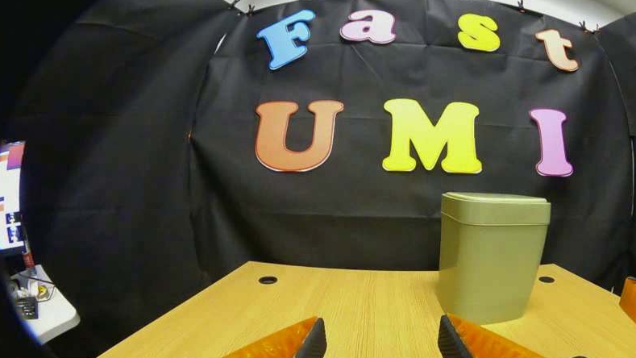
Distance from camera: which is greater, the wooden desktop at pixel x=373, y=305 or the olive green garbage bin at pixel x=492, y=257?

the wooden desktop

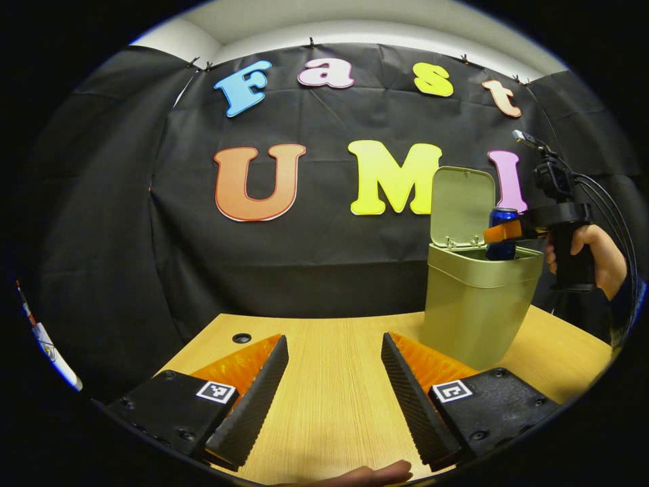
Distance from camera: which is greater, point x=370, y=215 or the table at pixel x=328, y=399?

point x=370, y=215

